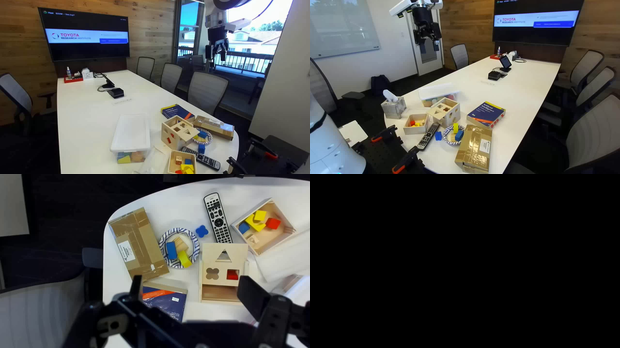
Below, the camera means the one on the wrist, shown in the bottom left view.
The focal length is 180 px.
What's the z-distance of the cardboard box seen at (142, 246) from the camera?
(a) 316 millimetres
(b) 156 millimetres
(c) 640 millimetres
(c) 640 millimetres
Quick question, how long is the cardboard box seen at (142, 246)?
(a) 252 millimetres
(b) 137 millimetres
(c) 75 millimetres
(a) 252 millimetres
Distance between the remote seen at (218, 222) and the blue clover block seen at (202, 231) please
(a) 61 millimetres
(b) 44 millimetres
(c) 86 millimetres
(d) 120 millimetres
(a) 61 millimetres
